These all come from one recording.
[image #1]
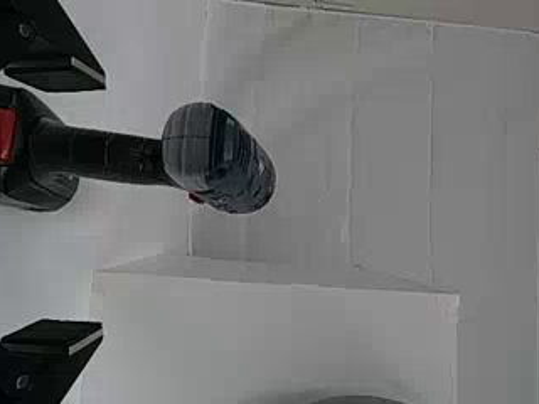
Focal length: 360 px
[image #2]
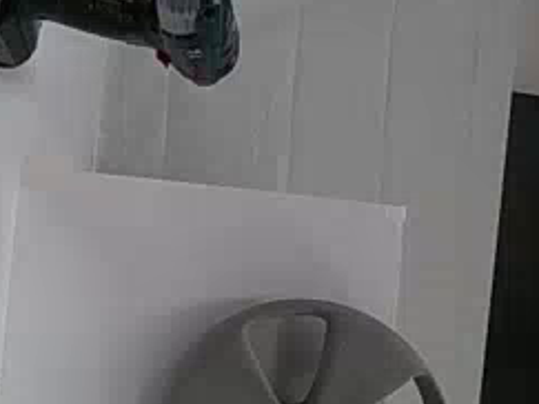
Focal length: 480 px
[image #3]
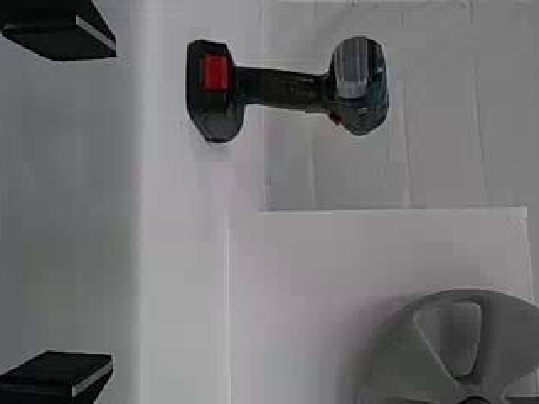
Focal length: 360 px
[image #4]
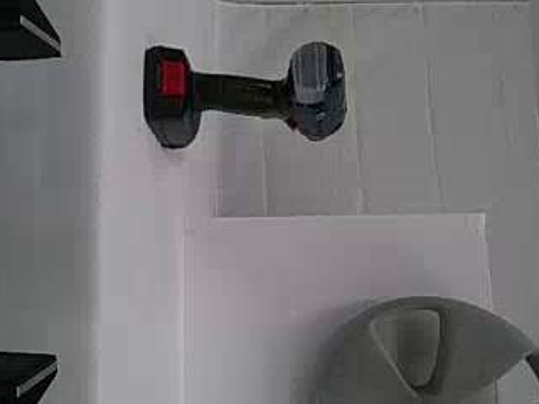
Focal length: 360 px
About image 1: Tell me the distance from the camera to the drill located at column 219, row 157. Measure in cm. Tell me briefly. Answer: It's 17.6 cm away.
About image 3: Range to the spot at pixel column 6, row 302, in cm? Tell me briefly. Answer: Roughly 20.4 cm from the viewpoint.
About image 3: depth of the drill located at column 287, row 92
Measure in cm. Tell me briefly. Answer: I'd say 30.4 cm.
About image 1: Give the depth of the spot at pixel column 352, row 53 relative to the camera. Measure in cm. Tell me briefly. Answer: 103.7 cm.
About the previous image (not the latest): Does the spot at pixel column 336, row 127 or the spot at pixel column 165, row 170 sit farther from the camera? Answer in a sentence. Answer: The farther one is the spot at pixel column 336, row 127.
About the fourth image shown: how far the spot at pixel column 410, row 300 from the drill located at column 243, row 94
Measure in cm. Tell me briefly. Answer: I'd say 30.9 cm.
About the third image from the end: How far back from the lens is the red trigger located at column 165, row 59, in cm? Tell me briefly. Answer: Somewhere near 32.3 cm.
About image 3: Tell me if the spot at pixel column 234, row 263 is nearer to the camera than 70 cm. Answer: yes
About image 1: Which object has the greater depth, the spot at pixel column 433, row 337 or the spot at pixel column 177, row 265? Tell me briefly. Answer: The spot at pixel column 177, row 265 sits farther back.
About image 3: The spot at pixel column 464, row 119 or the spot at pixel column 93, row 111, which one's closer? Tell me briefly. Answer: The spot at pixel column 93, row 111, I think.
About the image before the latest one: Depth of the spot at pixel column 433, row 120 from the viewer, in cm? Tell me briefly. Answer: Looks like 106.1 cm.
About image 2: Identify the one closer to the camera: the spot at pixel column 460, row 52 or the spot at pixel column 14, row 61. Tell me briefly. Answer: The spot at pixel column 14, row 61 is closer.
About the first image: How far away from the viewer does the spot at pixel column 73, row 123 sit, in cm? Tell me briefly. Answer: It's 32.8 cm away.
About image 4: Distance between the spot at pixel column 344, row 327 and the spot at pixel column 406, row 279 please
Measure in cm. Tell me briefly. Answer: The distance is about 10.3 cm.
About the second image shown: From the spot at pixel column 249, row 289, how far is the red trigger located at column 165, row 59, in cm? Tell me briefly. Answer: My estimate is 25.8 cm.
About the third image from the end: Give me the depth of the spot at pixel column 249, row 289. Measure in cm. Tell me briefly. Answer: It's 49.2 cm away.
